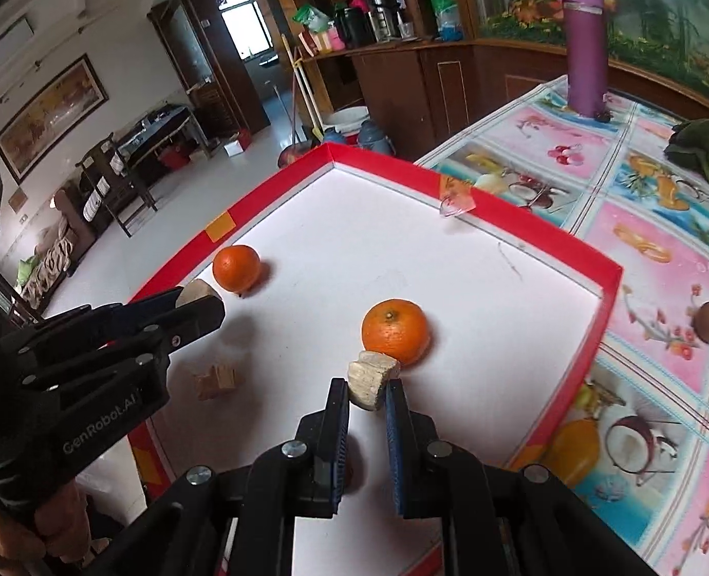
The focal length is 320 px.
the tray near x=473, y=205 camera distance - 186 mm
distance between the tan chunk near x=217, y=381 and the tray near x=473, y=205 - 184 mm
the tan chunk near x=217, y=381 or pixel x=336, y=292 farther away - Pixel x=336, y=292
viewer distance to the pale beige chunk near x=371, y=376 - 114 mm
pixel x=311, y=132 distance to camera - 2018 mm
depth of pixel x=546, y=159 - 251 mm
pixel x=292, y=472 z-depth - 65 mm
pixel x=438, y=529 distance from lens - 101 mm
